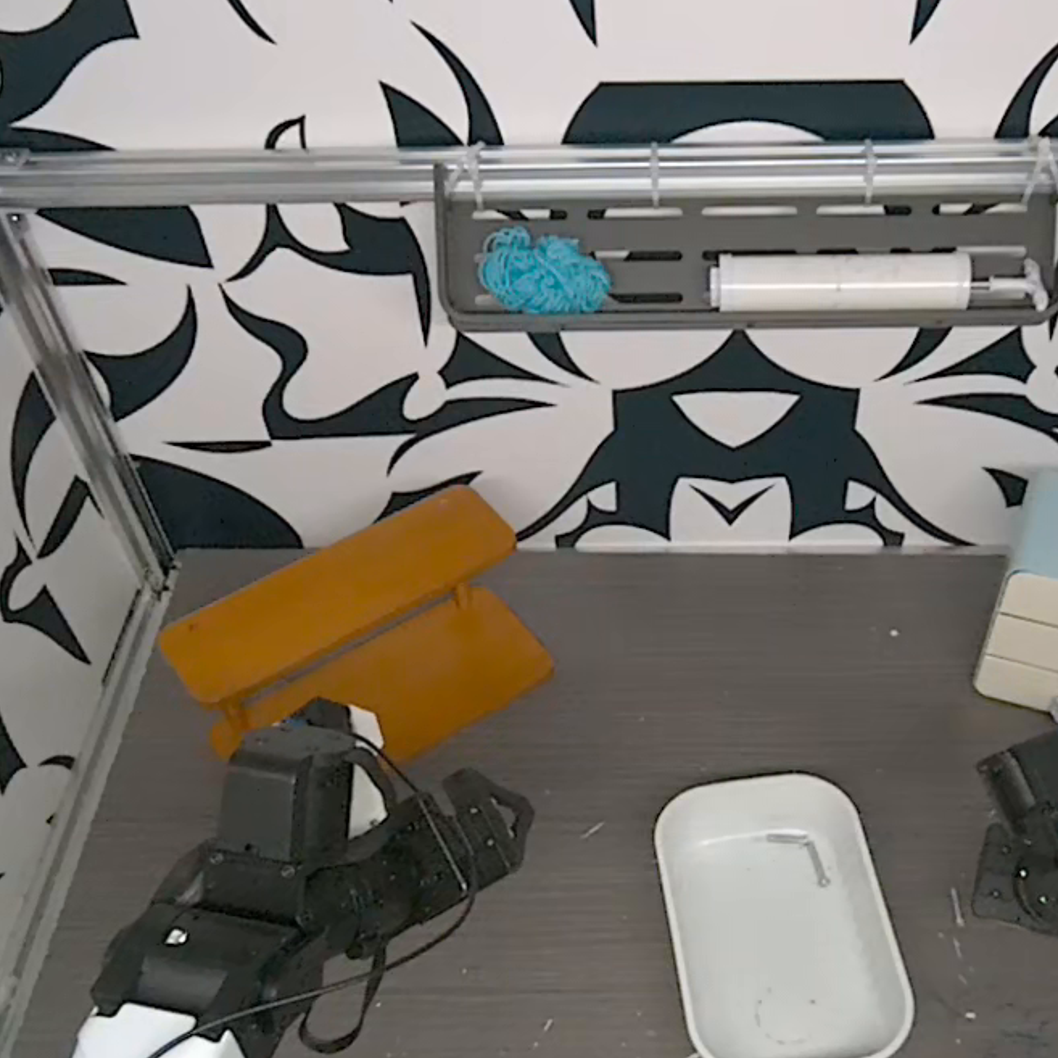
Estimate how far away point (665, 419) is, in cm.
114.6
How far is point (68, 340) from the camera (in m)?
1.05
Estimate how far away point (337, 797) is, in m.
0.61
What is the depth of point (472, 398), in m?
1.13
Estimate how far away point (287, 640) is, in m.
1.00
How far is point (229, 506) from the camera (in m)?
1.20
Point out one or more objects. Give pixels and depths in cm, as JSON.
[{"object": "teal scrunchy sponge", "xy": [530, 272], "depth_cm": 92.3}, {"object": "white roll on rack", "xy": [739, 282], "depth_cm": 92.3}]
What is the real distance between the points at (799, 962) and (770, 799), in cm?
12.7
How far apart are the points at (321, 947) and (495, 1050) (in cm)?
35.1
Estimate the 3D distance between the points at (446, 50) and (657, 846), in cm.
60.9
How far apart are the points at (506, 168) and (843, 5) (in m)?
0.27
